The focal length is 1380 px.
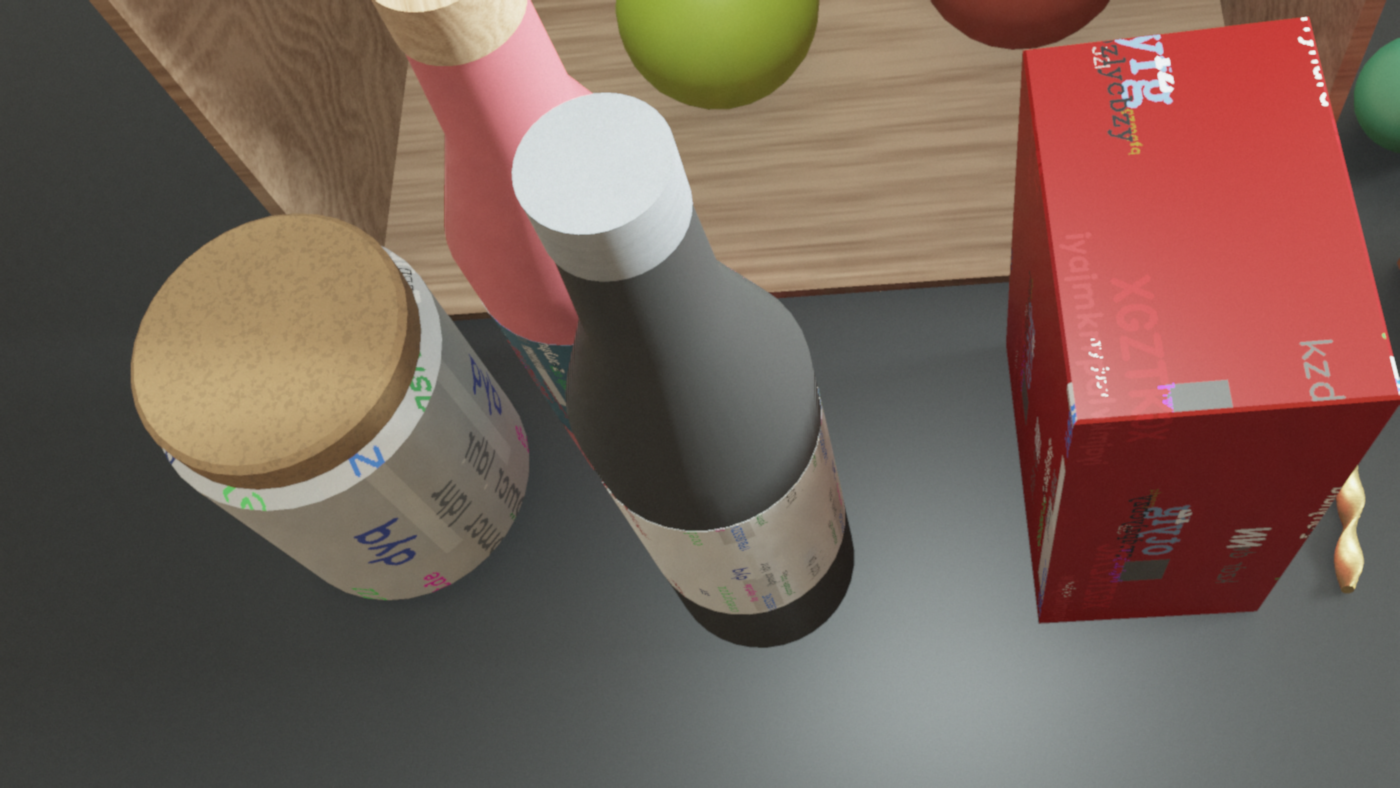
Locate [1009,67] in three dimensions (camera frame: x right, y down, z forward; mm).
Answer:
(114, -121, 511)

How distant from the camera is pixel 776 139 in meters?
0.516

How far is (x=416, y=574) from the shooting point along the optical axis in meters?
0.447

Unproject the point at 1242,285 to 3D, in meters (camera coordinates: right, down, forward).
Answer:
(0.115, -0.023, 0.294)

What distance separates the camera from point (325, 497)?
1.258ft

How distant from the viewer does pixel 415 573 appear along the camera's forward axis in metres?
0.446

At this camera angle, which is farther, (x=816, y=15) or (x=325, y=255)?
(x=816, y=15)

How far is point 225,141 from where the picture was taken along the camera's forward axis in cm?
41.0

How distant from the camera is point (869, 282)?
484 mm

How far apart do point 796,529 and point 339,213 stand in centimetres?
22.1

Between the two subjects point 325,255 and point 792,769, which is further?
point 792,769

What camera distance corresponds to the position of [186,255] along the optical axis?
548 millimetres

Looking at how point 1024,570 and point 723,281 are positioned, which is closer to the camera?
point 723,281

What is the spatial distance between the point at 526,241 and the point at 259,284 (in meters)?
0.103

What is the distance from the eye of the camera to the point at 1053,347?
0.315m

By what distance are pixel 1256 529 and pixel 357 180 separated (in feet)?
1.073

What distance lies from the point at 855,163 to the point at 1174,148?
0.203 m

